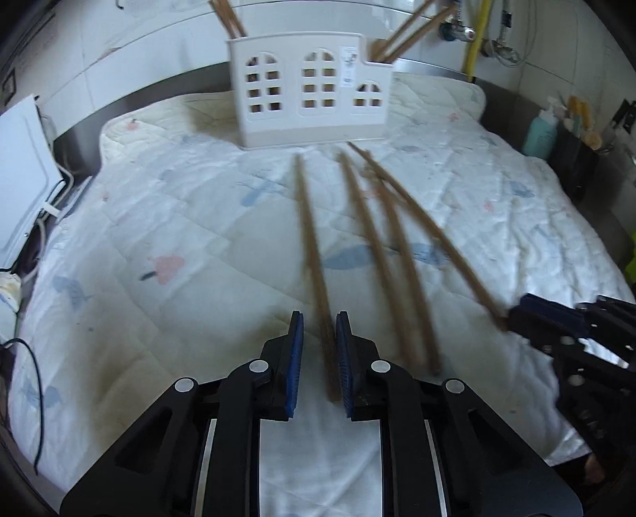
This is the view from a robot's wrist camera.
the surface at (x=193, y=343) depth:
12.1 cm
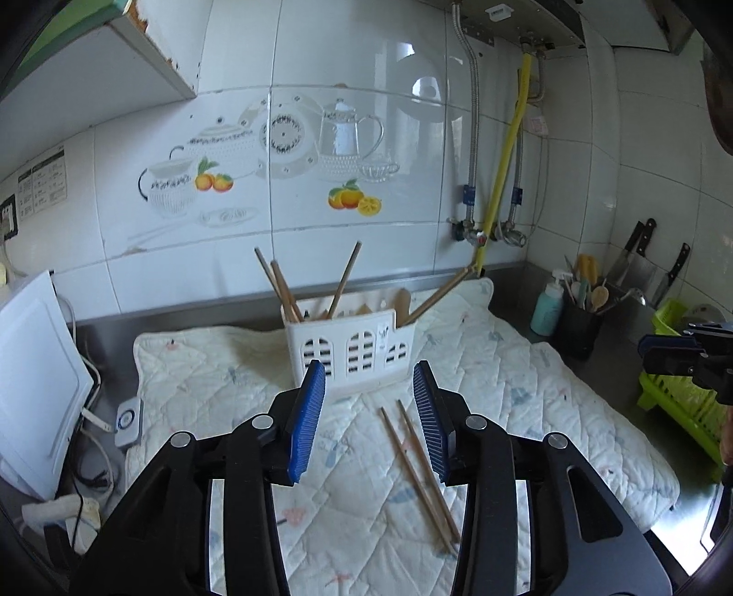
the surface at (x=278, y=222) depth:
45.0 cm
